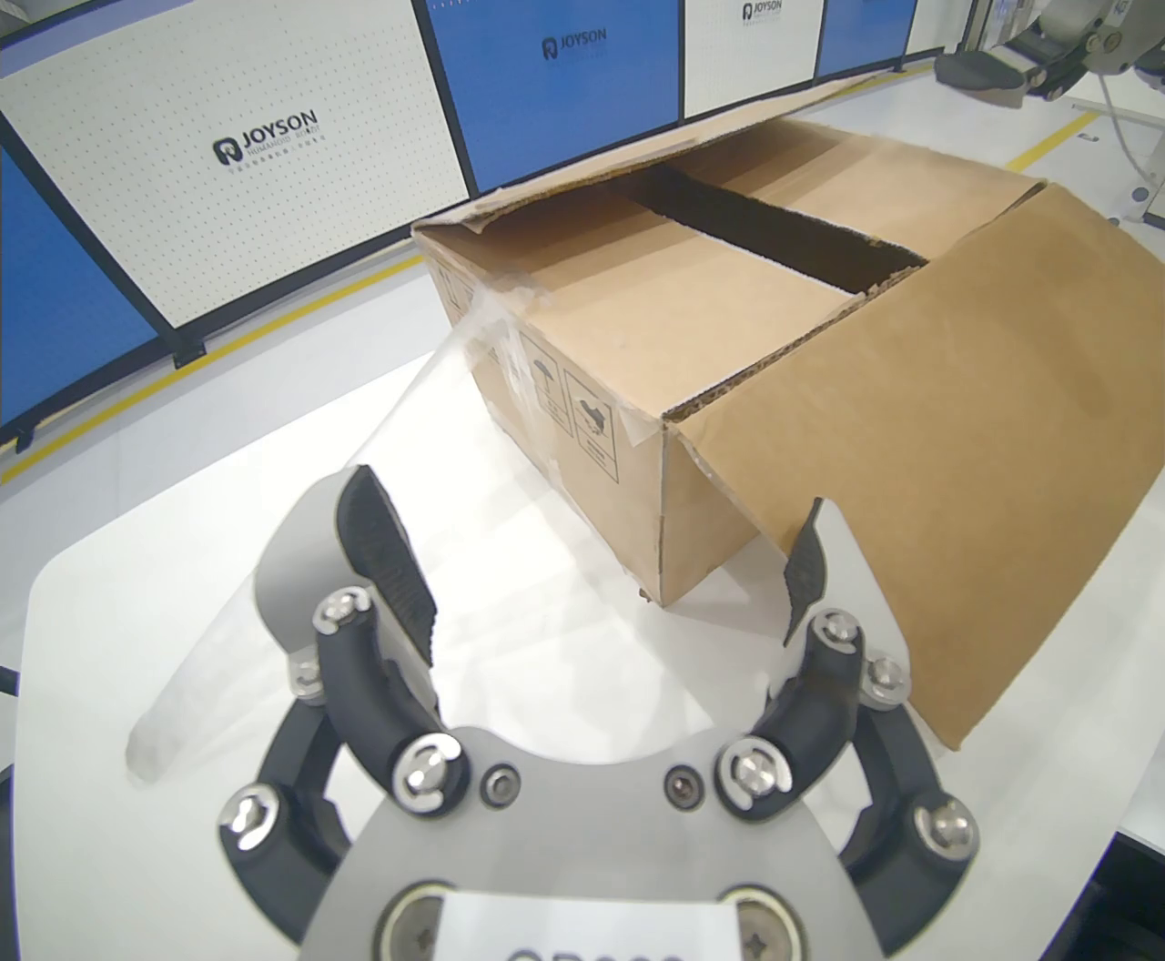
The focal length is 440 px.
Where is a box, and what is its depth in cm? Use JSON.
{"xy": [742, 328], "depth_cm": 16.1}
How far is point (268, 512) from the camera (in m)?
0.356
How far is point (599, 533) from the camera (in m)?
0.292
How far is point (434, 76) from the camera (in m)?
1.798
